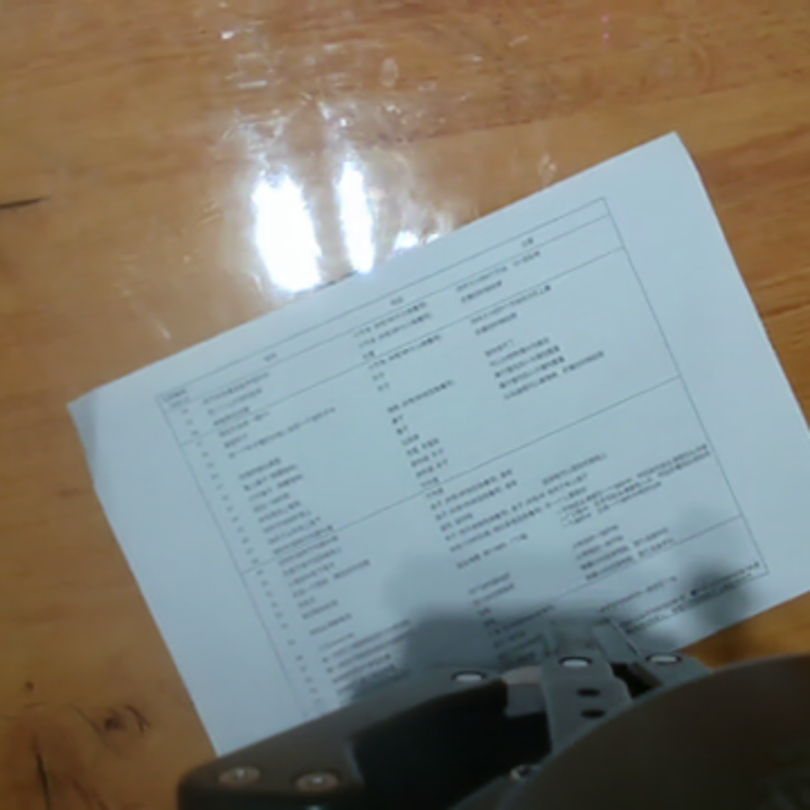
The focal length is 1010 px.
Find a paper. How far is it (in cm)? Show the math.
Pixel: (487, 446)
Opposite edges: (156, 620), (771, 347)
Size in the image = sqrt((771 - 156)^2 + (620 - 347)^2) = 673 px
True size: about 29.9 cm
Distance from the camera = focal length * true size / size in the image = 1010 * 29.9 / 673 = 44.9 cm
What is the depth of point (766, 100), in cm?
45.3
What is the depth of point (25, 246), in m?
0.445
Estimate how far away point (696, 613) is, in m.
0.459
